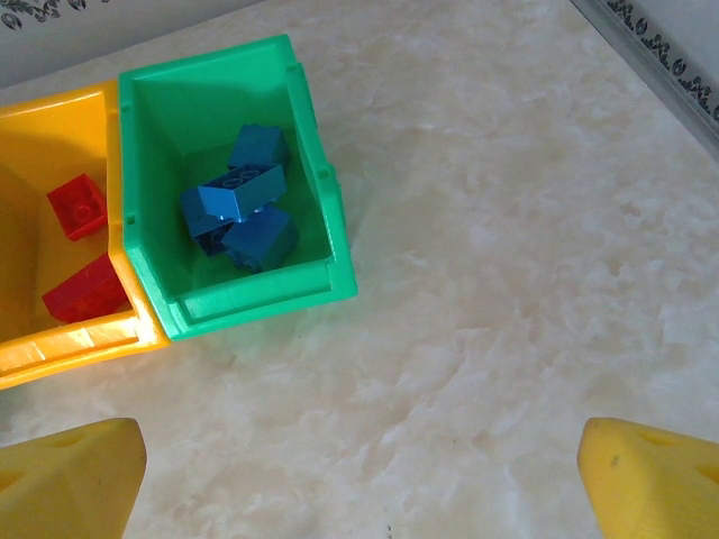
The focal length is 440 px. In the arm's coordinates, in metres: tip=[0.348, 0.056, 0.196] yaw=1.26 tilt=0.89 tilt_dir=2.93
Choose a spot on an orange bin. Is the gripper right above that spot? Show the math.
Orange bin: pixel (67, 349)
Spot straight below the gripper: (396, 464)
Error right in the picture ≈ -0.197 m
Error up in the picture ≈ 0.063 m
Picture right, in the arm's axes = (cos(yaw), sin(yaw)) = (cos(1.26), sin(1.26)) = (0.306, 0.952)
Picture up, in the arm's axes = (-sin(yaw), cos(yaw)) = (-0.952, 0.306)
Move = error right × picture right + error up × picture up = -0.197 × (0.306, 0.952) + 0.063 × (-0.952, 0.306) = (-0.120, -0.168) m
Goal = tip + move = (0.348, 0.056) + (-0.120, -0.168) = (0.228, -0.112) m
Distance to move = √((-0.120)² + (-0.168)²) = 0.206 m
Lined up (within 0.02 m)? 0.206 ≥ 0.02, so no
